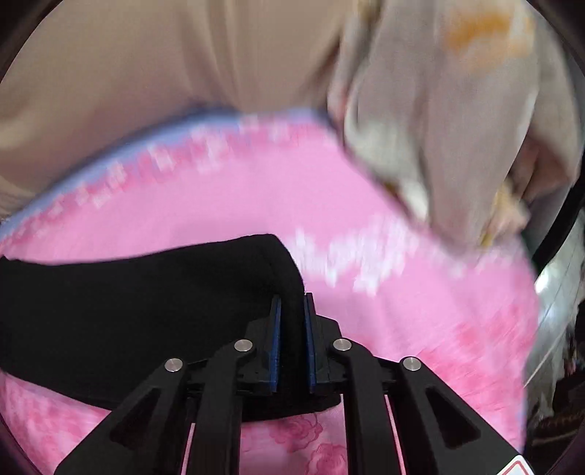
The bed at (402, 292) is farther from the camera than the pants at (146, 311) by 28 mm.
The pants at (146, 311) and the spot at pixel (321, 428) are 182 mm apart.
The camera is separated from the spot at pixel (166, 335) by 161 mm.
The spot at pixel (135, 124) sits 326 mm from the camera.
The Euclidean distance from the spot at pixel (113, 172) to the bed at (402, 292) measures 559 mm.
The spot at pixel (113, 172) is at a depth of 358 mm.
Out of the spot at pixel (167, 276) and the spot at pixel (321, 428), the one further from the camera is the spot at pixel (167, 276).
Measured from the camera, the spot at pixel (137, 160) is 370 mm away.
